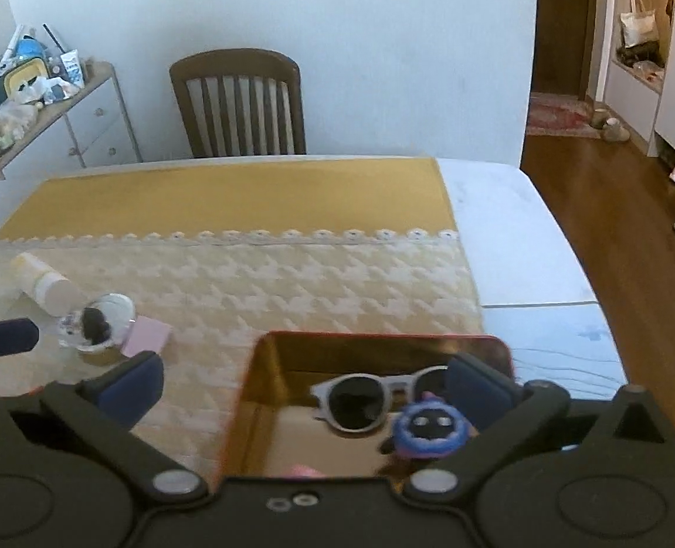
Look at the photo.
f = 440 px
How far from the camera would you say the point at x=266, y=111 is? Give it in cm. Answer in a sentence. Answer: The point at x=266, y=111 sits 114.8 cm from the camera.
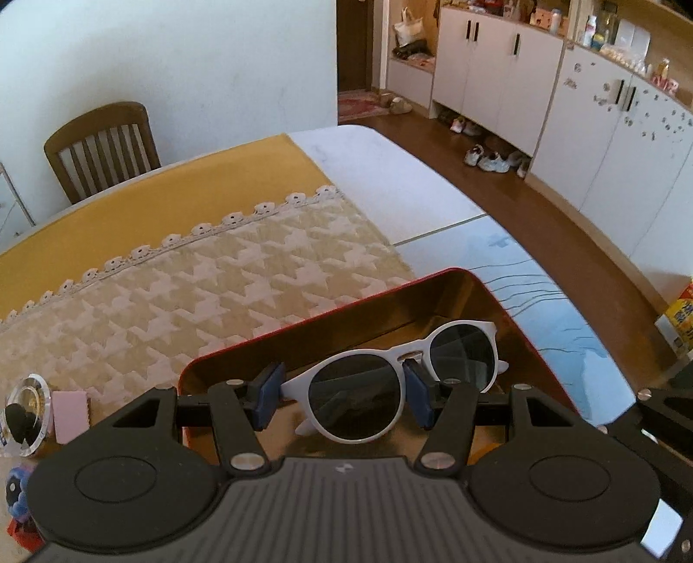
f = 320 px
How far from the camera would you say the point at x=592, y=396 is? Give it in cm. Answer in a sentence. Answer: The point at x=592, y=396 sits 19.4 cm from the camera.
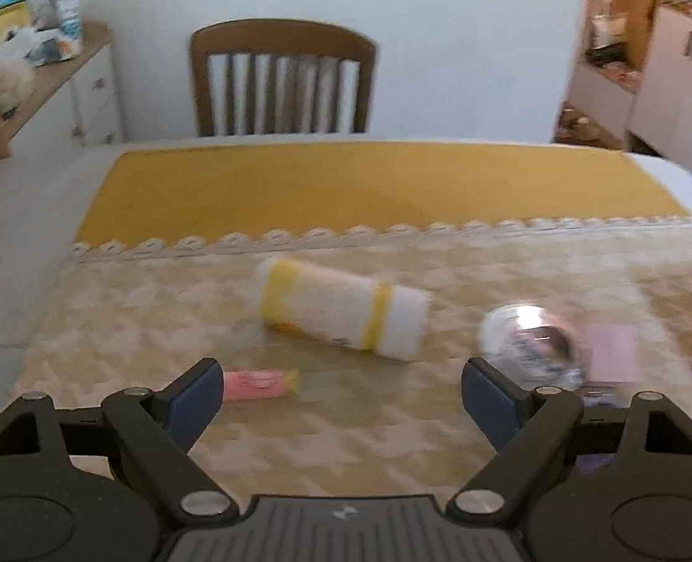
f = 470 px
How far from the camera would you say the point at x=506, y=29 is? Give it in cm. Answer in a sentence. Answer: The point at x=506, y=29 sits 108.7 cm from the camera.
